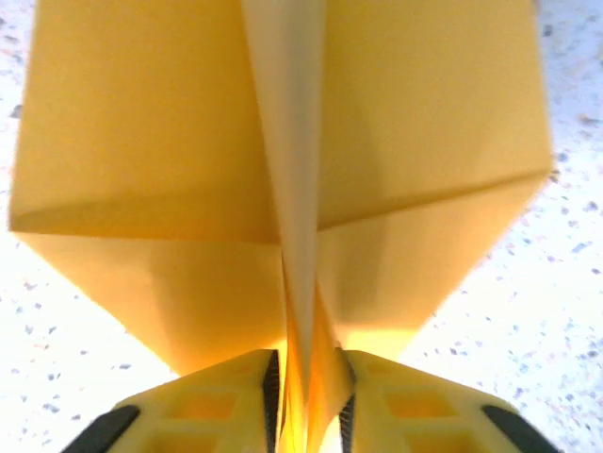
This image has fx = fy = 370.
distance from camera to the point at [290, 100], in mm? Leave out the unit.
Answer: 82
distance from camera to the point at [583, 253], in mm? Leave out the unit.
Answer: 108
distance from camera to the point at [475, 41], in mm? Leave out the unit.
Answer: 81
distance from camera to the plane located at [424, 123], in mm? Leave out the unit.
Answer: 87
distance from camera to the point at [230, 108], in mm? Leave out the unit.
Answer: 82
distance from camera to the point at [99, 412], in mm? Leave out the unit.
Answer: 114
